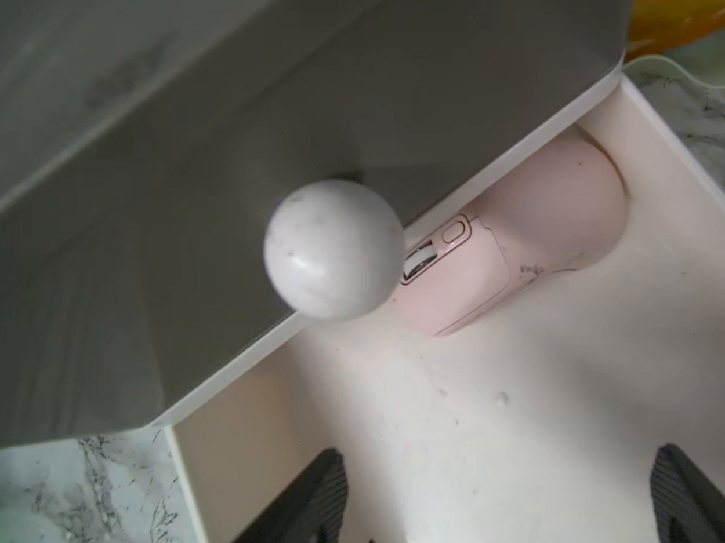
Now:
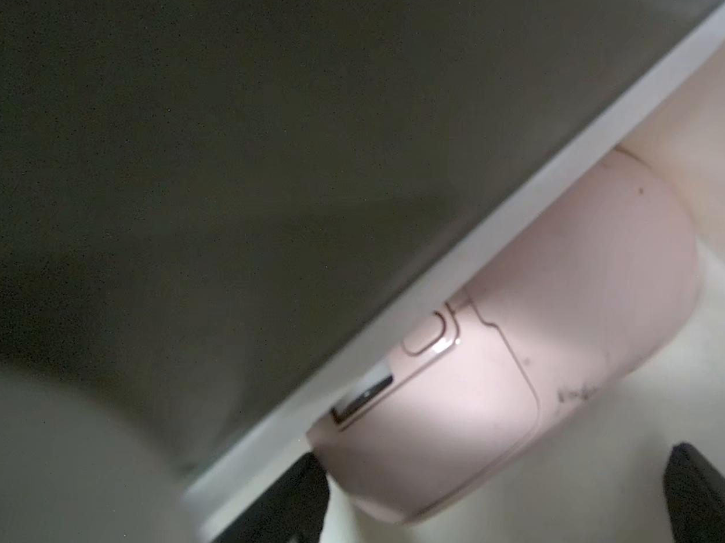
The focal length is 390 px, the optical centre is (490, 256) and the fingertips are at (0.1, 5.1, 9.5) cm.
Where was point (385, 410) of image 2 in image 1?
[430, 272]
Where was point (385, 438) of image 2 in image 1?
[428, 287]
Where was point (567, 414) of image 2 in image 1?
[526, 280]
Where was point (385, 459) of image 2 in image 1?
[425, 299]
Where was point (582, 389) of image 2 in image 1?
[533, 267]
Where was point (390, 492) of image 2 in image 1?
[426, 319]
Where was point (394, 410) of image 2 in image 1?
[434, 271]
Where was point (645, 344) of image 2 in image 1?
[573, 250]
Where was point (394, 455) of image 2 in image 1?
[430, 297]
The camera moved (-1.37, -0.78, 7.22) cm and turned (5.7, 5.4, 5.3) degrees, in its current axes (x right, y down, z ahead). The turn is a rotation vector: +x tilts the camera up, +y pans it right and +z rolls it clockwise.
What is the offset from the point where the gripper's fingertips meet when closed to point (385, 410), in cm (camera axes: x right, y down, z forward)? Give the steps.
Same point in image 1: (430, 272)
Lens distortion: small, but non-square pixels can throw off triangulation
Depth by eye ≈ 7.6 cm
Right of the camera ≈ -2.0 cm
Down from the camera ≈ 2.8 cm
Offset = (right, down, depth) - fingertips = (-2.0, 2.8, 7.6) - (0.1, 5.1, 9.5) = (-2.1, -2.3, -1.9) cm
Would closing now pinch that exact spot? no
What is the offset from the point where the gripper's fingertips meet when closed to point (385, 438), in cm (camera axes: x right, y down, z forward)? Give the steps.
Same point in image 1: (428, 287)
Lens distortion: small
Corrected for the turn = (428, 287) rotated by (-5.7, -5.4, -5.3) degrees = (394, 335)
Shift in y = 335 - 438 = -103 px
Pixels from centre = 335 - 256 = 79 px
Depth = (focal length * move down - pixels from centre * move ahead) / shift = (390 * (-0.78) - 79 * 7.22) / (-103) = (-304.2 - 570.38) / (-103) = -874.58 / (-103) = 8.5 cm
Right of the camera ≈ -2.3 cm
Down from the camera ≈ 3.7 cm
Offset = (right, down, depth) - fingertips = (-2.3, 3.7, 8.5) - (0.1, 5.1, 9.5) = (-2.4, -1.4, -1.0) cm
Would closing now pinch that exact spot? maybe
